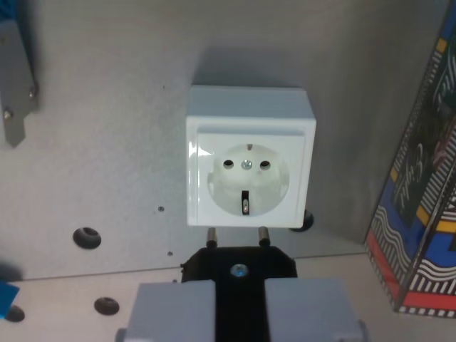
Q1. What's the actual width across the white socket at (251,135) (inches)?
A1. 2.3

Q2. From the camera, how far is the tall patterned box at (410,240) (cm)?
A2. 22.4

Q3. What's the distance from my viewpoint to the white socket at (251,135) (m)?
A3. 0.197

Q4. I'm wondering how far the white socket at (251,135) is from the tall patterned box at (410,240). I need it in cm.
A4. 10.2

